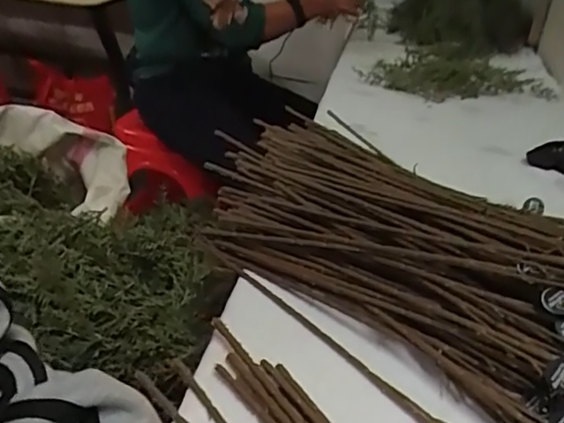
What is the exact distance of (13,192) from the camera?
1130 mm

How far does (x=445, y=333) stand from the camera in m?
0.438

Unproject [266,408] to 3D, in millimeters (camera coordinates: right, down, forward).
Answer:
(-11, 147, 417)

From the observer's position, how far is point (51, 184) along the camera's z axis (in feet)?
3.856

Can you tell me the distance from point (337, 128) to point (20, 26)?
6.809 feet

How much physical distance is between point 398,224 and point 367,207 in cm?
4.4

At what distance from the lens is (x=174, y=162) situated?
1.458 meters

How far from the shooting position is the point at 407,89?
3.821 feet

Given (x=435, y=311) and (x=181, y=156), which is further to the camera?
(x=181, y=156)

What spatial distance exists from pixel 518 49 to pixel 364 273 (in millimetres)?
1351

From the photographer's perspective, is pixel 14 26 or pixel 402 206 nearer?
pixel 402 206

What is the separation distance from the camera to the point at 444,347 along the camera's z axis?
0.438 metres

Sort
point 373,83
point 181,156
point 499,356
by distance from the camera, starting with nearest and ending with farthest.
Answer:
point 499,356 < point 373,83 < point 181,156

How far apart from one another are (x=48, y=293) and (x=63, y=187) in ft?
1.667

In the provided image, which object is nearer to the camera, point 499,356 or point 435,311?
point 499,356

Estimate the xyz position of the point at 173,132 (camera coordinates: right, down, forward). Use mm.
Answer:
(-267, -198, 1439)

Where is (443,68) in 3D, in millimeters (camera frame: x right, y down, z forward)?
(329, -292, 1113)

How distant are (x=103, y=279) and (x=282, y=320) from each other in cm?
37.8

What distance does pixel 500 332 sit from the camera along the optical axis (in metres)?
0.402

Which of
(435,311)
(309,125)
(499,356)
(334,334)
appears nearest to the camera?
(499,356)

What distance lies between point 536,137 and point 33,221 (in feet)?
3.402

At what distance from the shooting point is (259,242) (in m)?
0.578

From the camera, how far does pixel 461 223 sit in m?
0.483
